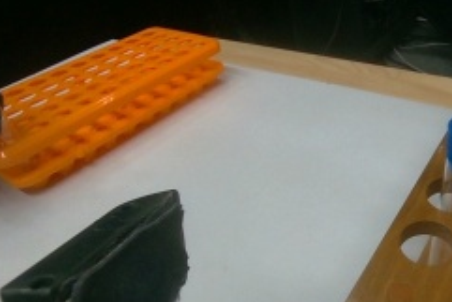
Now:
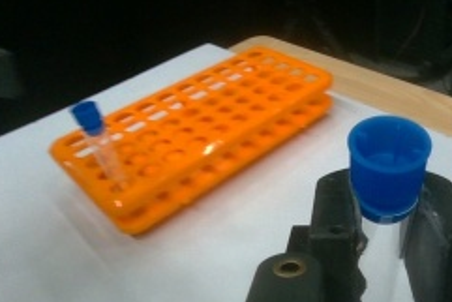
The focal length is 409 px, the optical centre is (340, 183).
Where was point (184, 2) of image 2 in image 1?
[100, 22]
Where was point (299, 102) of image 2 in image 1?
[186, 64]
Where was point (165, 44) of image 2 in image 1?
hidden
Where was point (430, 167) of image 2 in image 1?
[311, 108]
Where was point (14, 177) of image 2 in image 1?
out of view
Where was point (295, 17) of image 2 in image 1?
[218, 31]
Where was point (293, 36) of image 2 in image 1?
hidden
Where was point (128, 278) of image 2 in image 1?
[23, 226]
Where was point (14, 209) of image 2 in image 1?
out of view
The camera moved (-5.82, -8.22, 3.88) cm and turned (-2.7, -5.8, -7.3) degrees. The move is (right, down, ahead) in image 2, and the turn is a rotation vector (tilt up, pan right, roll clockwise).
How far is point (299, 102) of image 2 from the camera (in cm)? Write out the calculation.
Same point in image 1: (186, 64)
Lens distortion: small
Corrected for the turn = (186, 64) rotated by (2.7, 5.8, 7.3) degrees = (247, 31)
Disparity in y = 31 - 102 = -71 px
Pixels from centre = 31 - 183 = -152 px
Depth = (focal length * move down - pixels from centre * move ahead) / disparity = (409 * (-8.22) - (-152) * 3.88) / (-71) = (-3361.98 - (-589.76)) / (-71) = -2772.22 / (-71) = 39.0 cm
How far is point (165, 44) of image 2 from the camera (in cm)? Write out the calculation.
Same point in image 1: hidden, so can't triangulate
Depth by eye ≈ 121.0 cm
